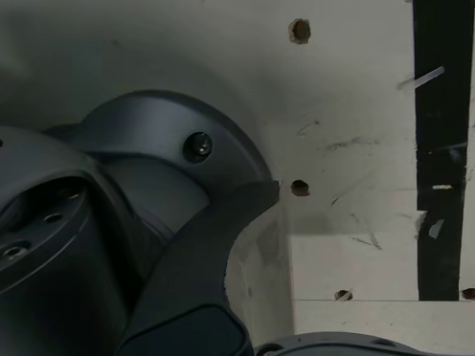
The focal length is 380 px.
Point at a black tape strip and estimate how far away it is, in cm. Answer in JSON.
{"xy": [442, 13], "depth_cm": 13.0}
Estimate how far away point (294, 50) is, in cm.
14.6
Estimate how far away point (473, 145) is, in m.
0.15
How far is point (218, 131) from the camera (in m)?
0.16
